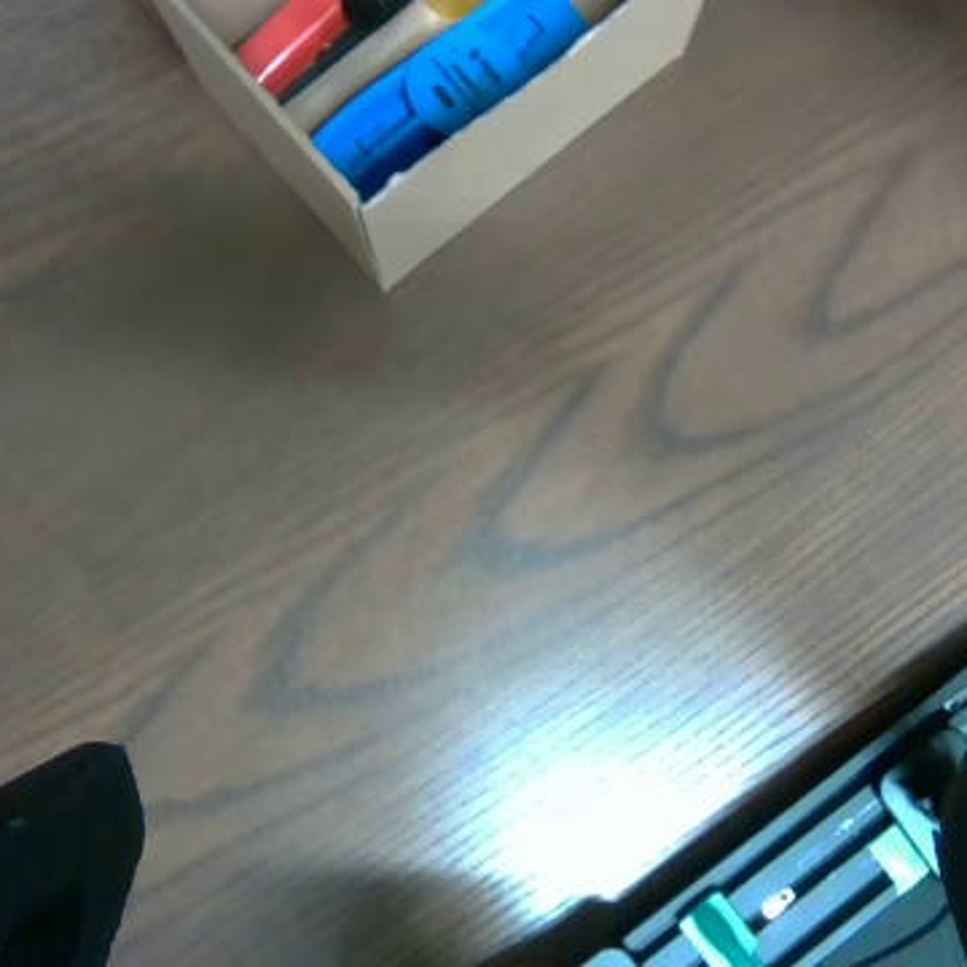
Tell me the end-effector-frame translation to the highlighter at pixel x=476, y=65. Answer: 2.6 cm to the left, 6.9 cm up, 36.3 cm forward
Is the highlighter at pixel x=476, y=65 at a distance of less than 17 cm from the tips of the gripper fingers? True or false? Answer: False
